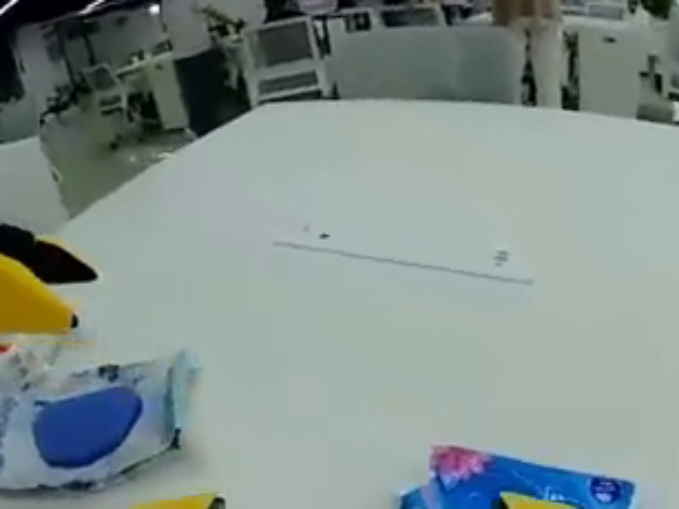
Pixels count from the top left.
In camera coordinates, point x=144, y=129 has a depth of 445 centimetres.
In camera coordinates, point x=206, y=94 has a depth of 369 centimetres.
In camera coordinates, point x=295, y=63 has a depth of 283 centimetres.
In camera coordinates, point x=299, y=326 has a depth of 41 centimetres.
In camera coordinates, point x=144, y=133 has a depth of 444 centimetres.
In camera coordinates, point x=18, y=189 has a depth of 176 centimetres.
